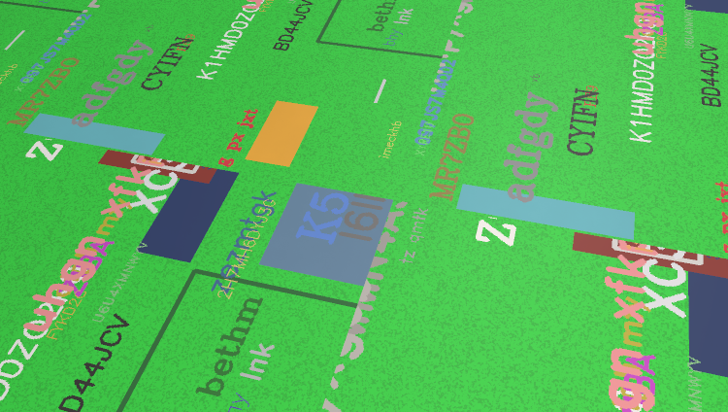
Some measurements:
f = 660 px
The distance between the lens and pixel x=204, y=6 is 64.7 cm.
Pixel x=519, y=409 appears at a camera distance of 36.8 cm.
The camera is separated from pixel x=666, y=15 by 58.8 cm.
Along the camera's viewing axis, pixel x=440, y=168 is 48.9 cm out.
